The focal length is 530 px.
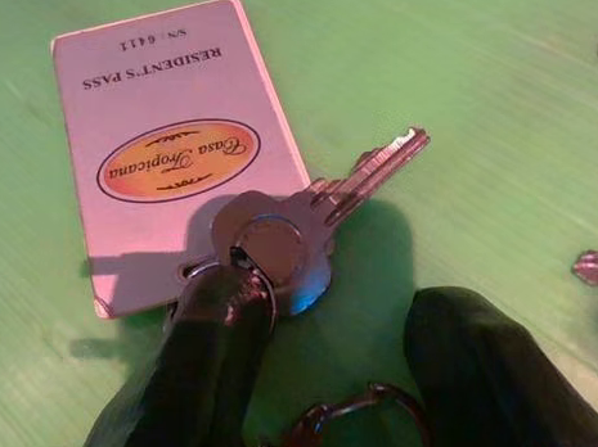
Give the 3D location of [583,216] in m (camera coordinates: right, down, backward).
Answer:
(0.059, -0.001, -0.108)

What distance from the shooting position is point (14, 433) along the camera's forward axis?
0.10 metres

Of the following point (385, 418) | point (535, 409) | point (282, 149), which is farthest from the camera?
point (282, 149)

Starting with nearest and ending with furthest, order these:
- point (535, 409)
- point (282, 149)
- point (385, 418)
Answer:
point (535, 409), point (385, 418), point (282, 149)

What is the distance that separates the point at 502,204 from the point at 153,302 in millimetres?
75

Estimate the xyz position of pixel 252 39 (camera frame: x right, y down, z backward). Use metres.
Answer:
(-0.012, -0.048, -0.137)

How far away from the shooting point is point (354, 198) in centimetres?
11.1

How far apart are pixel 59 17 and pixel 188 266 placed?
9.1 cm

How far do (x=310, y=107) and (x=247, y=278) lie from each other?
46 mm

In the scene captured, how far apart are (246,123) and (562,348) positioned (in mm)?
83

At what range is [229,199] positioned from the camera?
114mm

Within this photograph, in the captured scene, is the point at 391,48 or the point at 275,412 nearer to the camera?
the point at 275,412

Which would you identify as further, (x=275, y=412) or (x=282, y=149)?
(x=282, y=149)

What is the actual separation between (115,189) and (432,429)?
0.08 metres

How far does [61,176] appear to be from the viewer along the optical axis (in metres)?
0.12

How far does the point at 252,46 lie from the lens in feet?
0.45

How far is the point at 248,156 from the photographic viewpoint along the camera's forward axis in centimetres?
11.9

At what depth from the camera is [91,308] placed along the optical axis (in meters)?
0.11

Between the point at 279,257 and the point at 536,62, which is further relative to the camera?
the point at 536,62

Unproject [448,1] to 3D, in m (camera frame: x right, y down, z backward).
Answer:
(0.038, -0.057, -0.136)

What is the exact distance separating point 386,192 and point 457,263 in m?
0.02

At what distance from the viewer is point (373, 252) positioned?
110 millimetres

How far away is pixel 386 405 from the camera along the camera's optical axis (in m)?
0.10
